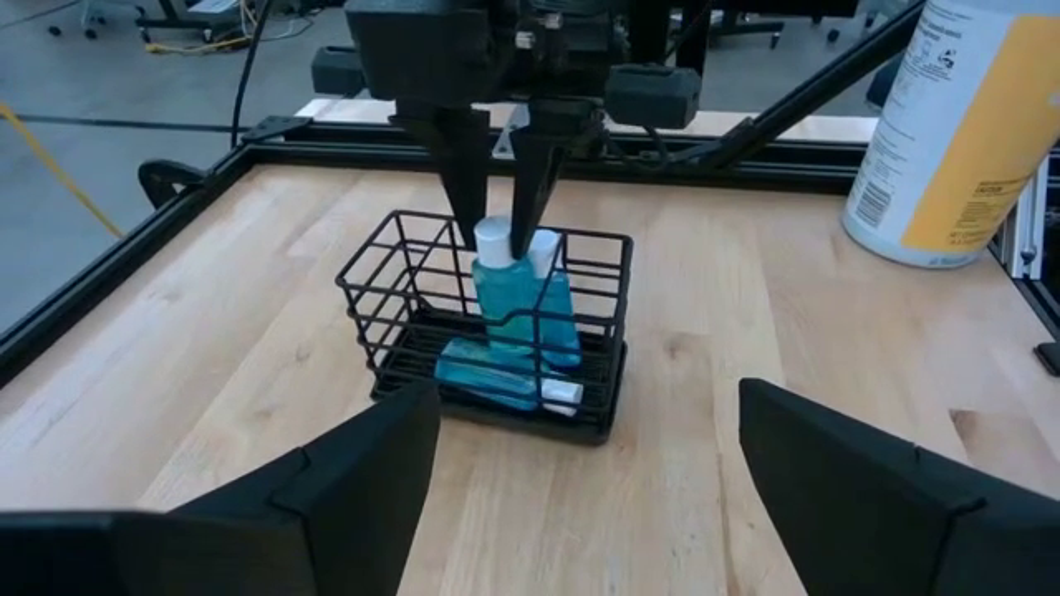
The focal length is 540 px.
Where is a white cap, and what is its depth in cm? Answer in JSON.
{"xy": [494, 225], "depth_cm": 28.3}
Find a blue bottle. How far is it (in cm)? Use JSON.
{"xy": [557, 303], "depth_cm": 30.9}
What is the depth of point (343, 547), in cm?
6.7
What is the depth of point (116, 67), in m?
3.547
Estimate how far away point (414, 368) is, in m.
0.355
